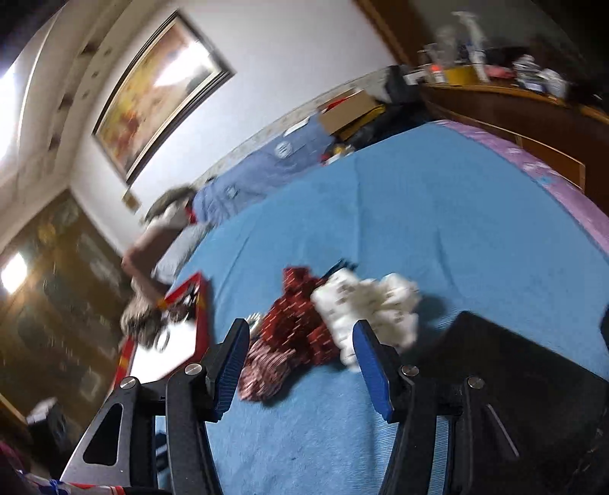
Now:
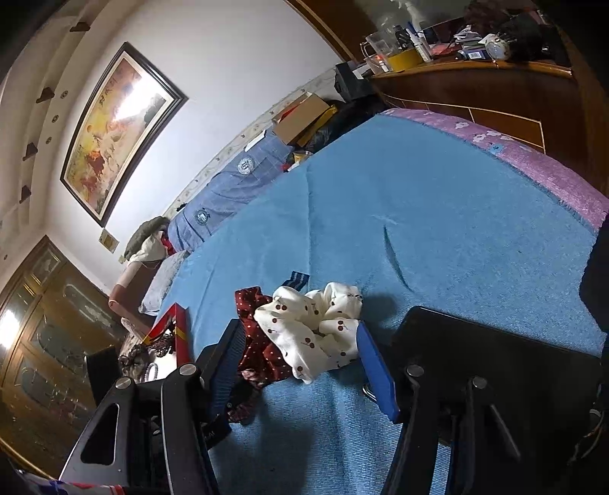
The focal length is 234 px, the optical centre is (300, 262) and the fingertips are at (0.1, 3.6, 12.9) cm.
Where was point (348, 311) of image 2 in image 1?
[406, 304]
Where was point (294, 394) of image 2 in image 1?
[330, 380]
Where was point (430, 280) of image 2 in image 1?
[478, 288]
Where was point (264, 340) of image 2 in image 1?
[316, 322]
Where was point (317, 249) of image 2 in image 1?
[365, 241]
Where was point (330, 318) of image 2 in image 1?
[387, 309]
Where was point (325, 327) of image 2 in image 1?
[382, 317]
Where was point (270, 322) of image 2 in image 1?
[333, 303]
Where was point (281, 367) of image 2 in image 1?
[326, 352]
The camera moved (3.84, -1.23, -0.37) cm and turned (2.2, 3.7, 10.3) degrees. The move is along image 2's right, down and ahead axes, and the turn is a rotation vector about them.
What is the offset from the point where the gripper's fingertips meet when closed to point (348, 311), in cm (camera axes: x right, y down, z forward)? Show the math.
Match in image 1: (406, 304)
Lens distortion: too large to triangulate
Depth by eye ~ 17.0 cm
Right of the camera ~ 3.6 cm
Down from the camera ~ 3.7 cm
Offset = (right, down, depth) - fingertips = (3.6, 3.7, 17.0) - (0.1, 3.6, 12.9) = (3.5, 0.1, 4.1) cm
Would closing now pinch that exact spot? no
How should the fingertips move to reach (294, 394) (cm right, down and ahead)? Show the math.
Match in image 1: (330, 380)
Lens distortion: too large to triangulate
Depth by eye ~ 18.4 cm
Right of the camera ~ -0.5 cm
Down from the camera ~ 11.7 cm
Offset = (right, down, depth) - fingertips = (-0.5, 11.7, 18.4) - (0.1, 3.6, 12.9) = (-0.6, 8.1, 5.5) cm
Would closing now pinch that exact spot? no
